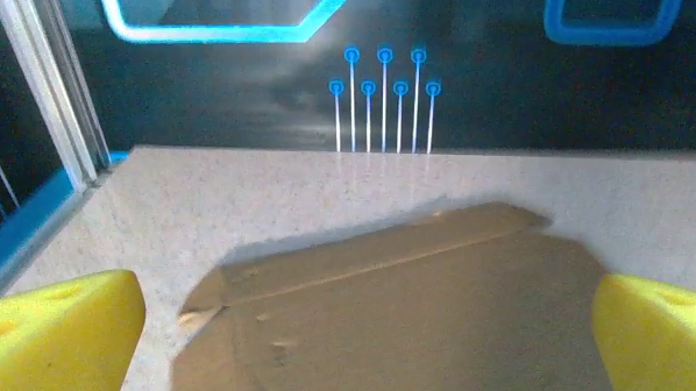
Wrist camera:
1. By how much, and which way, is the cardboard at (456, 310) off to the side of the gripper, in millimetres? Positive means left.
-72
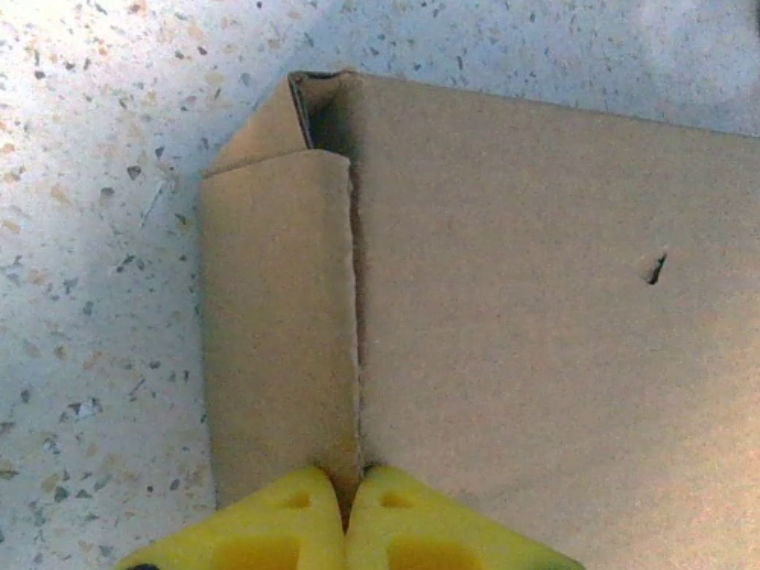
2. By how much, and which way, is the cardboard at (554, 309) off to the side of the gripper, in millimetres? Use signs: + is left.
-41
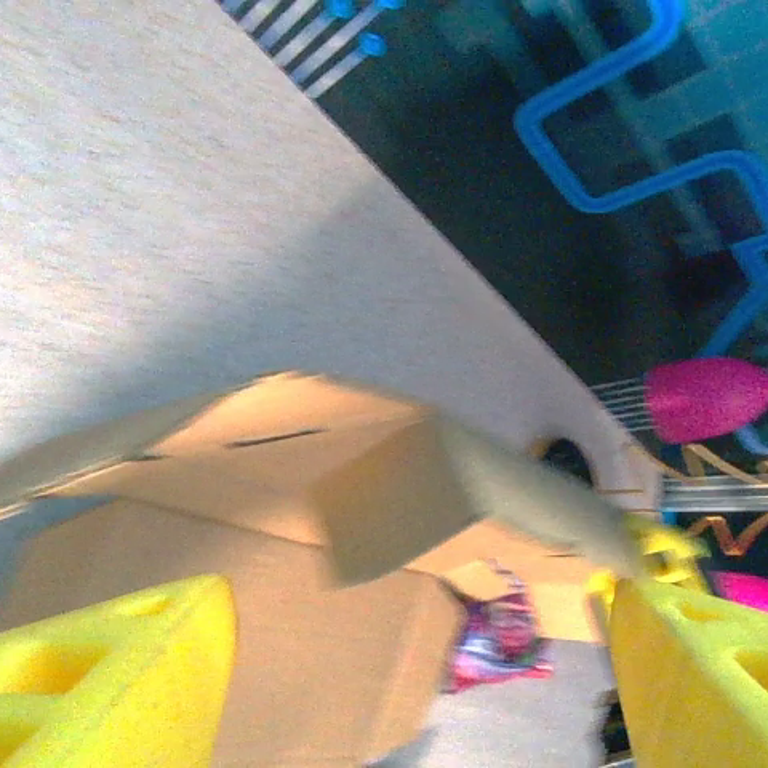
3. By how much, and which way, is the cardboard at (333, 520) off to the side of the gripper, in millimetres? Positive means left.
+29
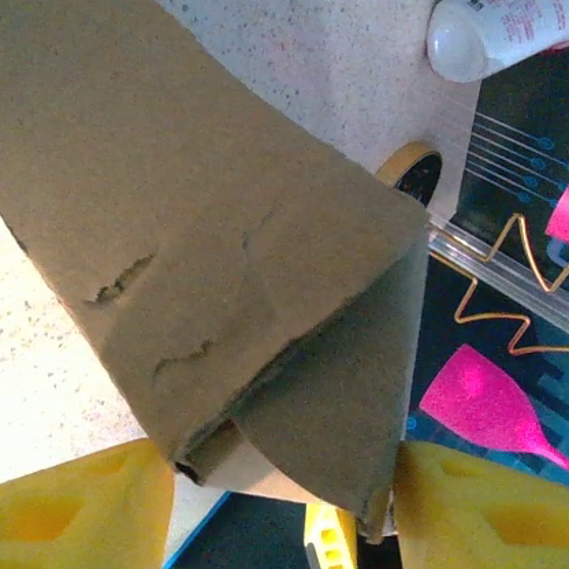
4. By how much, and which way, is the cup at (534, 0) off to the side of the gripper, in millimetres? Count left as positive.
-178
